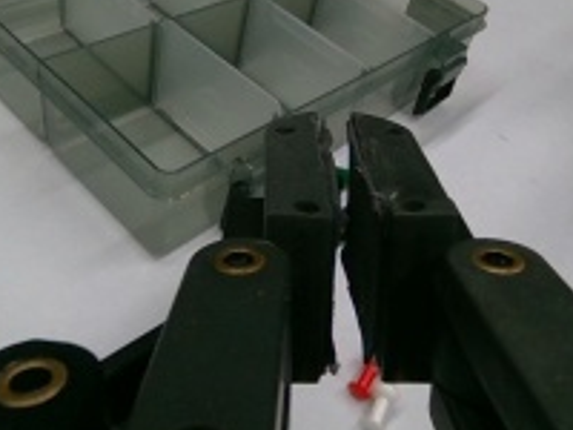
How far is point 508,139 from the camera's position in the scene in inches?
11.62

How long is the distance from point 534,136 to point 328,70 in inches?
4.79

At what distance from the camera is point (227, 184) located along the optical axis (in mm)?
203

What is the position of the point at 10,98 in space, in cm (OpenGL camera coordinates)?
(-10.3, 4.4, -23.1)

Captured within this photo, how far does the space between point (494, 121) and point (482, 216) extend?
2.74 inches

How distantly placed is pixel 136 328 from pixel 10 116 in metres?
0.10

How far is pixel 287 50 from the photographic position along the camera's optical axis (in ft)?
0.83

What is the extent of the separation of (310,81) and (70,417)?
21.0 cm

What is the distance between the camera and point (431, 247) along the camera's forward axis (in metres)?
0.08

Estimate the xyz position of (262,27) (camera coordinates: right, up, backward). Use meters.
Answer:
(-0.010, 0.079, -0.255)

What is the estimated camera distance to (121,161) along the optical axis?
0.18 meters

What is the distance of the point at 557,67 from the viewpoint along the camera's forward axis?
1.162ft

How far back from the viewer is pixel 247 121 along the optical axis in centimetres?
21.6

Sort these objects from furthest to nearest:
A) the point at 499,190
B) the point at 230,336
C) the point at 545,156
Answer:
1. the point at 545,156
2. the point at 499,190
3. the point at 230,336

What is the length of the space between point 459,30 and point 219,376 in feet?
0.81

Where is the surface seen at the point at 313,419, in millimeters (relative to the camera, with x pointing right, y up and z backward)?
(8, -58, -182)

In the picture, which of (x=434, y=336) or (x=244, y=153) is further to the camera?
(x=244, y=153)

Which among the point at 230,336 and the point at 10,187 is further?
the point at 10,187

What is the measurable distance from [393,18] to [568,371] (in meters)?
0.23

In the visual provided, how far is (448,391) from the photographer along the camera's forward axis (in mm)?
80

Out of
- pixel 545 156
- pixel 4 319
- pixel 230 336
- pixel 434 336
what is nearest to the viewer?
pixel 230 336

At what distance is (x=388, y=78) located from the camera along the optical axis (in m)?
0.24

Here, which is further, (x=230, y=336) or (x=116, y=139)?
(x=116, y=139)
